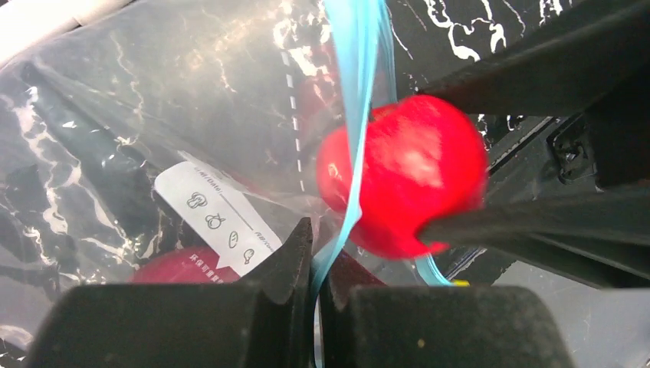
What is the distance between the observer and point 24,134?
0.22 meters

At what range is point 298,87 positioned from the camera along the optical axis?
273 millimetres

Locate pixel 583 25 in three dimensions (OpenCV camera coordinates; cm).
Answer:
(8.8, -5.4, 10.8)

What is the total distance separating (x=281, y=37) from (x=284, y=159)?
3.79 inches

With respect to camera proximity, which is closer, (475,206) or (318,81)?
(475,206)

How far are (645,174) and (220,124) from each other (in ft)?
0.80

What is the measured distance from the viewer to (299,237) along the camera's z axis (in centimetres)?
11.6

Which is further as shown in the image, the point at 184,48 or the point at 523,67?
the point at 184,48

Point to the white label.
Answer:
[222,222]

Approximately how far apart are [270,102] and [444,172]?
0.18 metres

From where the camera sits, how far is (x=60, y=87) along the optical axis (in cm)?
21.8

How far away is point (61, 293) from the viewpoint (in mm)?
241

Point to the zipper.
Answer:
[360, 92]

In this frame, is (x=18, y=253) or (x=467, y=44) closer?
(x=18, y=253)

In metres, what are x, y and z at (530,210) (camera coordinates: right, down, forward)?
(0.067, 0.007, 0.104)

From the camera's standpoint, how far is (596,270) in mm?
128

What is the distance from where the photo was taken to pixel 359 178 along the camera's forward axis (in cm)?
12.2

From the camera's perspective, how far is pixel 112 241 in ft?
0.81
